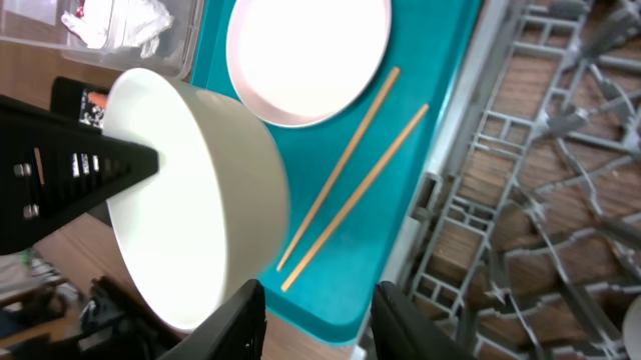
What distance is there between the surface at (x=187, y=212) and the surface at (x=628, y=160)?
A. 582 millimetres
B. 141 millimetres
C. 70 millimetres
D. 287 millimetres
D. 287 millimetres
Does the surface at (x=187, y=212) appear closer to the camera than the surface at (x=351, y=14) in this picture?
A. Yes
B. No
A. Yes
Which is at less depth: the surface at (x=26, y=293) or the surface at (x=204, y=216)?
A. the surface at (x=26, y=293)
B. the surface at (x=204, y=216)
B. the surface at (x=204, y=216)
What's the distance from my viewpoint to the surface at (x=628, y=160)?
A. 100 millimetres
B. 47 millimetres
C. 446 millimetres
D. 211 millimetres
D. 211 millimetres
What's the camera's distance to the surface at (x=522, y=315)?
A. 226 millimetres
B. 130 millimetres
A. 226 millimetres
